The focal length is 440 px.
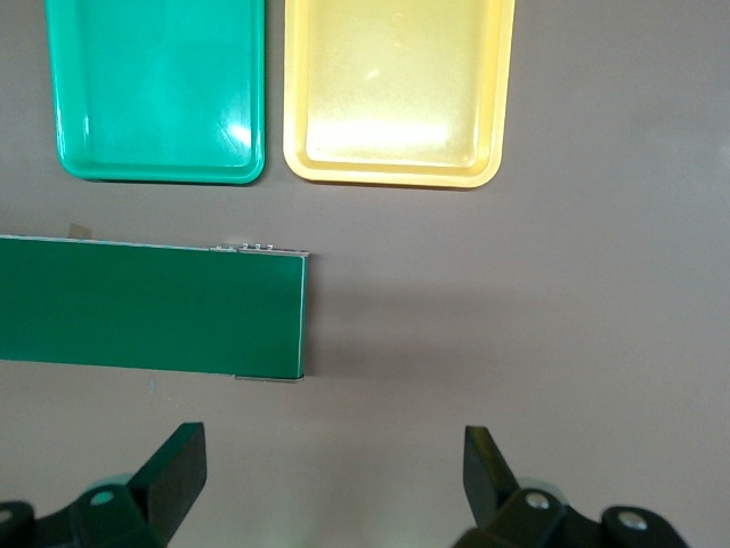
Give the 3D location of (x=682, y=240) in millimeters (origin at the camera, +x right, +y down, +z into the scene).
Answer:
(416, -47, 578)

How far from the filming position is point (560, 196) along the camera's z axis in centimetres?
56.8

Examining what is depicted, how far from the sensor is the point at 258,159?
0.54 metres

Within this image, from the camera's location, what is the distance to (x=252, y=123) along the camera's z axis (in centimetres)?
54.6

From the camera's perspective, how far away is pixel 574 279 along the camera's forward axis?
0.59 metres

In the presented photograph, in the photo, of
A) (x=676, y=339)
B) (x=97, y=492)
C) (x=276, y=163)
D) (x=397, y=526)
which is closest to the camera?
(x=97, y=492)

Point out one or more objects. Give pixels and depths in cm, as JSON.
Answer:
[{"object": "yellow tray", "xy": [394, 96], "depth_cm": 54.7}, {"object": "green tray", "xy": [161, 93], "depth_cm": 54.5}]

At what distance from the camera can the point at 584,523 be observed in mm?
104

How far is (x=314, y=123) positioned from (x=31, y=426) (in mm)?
576

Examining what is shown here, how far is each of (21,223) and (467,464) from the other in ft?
2.17

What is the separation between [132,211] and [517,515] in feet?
1.96

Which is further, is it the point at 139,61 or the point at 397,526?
the point at 397,526

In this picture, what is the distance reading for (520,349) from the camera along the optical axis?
602 mm

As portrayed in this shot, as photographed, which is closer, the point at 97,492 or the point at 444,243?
the point at 97,492

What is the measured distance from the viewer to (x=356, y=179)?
1.784 feet

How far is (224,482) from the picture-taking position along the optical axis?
63.2cm

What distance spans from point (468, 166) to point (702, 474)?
56.0 cm

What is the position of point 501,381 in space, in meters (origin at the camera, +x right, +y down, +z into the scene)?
(0.184, 0.147, 0.609)
